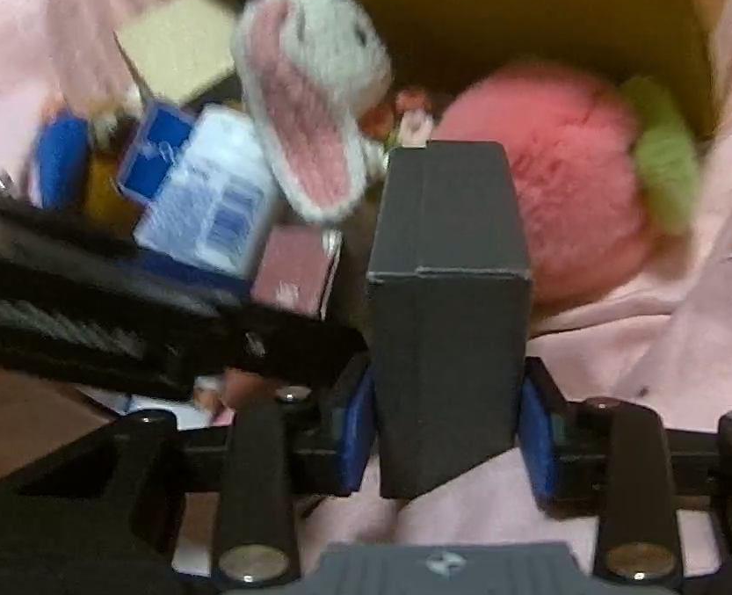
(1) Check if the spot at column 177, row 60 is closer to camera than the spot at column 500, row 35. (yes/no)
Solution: no
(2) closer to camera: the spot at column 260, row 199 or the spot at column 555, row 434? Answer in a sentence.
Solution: The spot at column 555, row 434 sits closer.
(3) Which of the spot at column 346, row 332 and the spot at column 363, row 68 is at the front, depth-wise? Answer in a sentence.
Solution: The spot at column 346, row 332 is the nearer one.
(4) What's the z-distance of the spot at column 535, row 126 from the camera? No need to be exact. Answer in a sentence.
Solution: Its depth is about 0.20 m.
